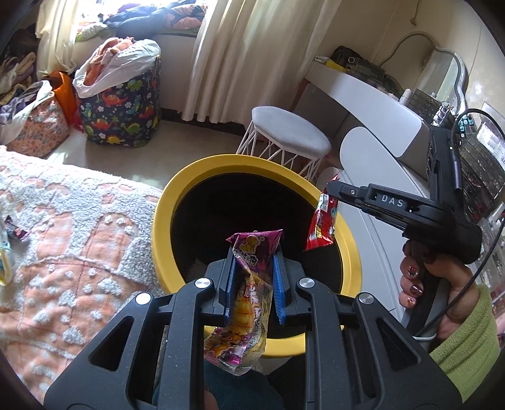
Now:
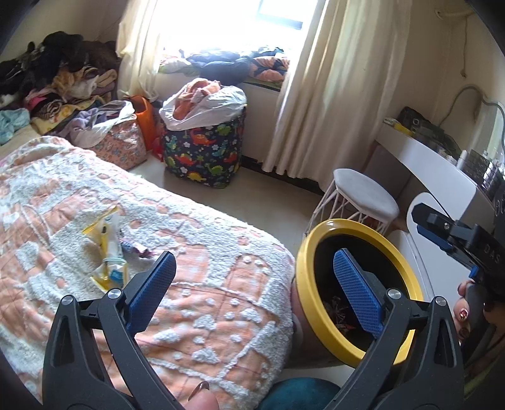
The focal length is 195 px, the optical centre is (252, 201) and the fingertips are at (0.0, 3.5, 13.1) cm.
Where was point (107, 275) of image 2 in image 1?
out of view
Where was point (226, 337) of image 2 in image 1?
[86, 314]
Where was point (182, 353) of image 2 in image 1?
[56, 334]
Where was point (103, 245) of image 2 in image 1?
out of view
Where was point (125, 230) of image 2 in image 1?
[13, 216]
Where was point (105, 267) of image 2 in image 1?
out of view
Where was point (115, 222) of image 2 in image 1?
[6, 211]
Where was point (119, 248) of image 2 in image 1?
[3, 235]
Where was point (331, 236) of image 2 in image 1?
[211, 177]
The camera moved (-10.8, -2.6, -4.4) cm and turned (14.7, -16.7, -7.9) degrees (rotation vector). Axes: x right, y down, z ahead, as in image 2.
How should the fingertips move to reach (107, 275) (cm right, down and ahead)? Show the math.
Match in image 1: out of view, so can't triangulate
Depth ≈ 15.2 cm
Right of the camera ≈ -15.3 cm
Down from the camera ≈ 7.9 cm
Offset = (right, down, depth) - fingertips = (-15.3, 7.9, 15.2) - (0.0, 3.5, 13.1) = (-15.3, 4.4, 2.1) cm
Between the fingers? no
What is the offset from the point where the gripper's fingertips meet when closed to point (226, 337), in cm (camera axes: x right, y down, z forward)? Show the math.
Match in image 1: (86, 314)
Lens distortion: too large to triangulate
Depth ≈ 16.4 cm
Right of the camera ≈ -2.7 cm
Down from the camera ≈ 14.1 cm
Offset = (right, down, depth) - fingertips = (-2.7, 14.1, 16.4) - (0.0, 3.5, 13.1) = (-2.7, 10.6, 3.3) cm
Between the fingers? no
